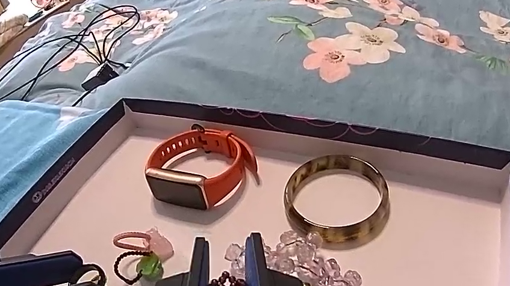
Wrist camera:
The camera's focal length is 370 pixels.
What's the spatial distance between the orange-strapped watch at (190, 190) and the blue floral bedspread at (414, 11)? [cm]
57.4
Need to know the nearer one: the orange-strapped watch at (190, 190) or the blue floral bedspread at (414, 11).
orange-strapped watch
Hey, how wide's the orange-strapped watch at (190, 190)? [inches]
2.6
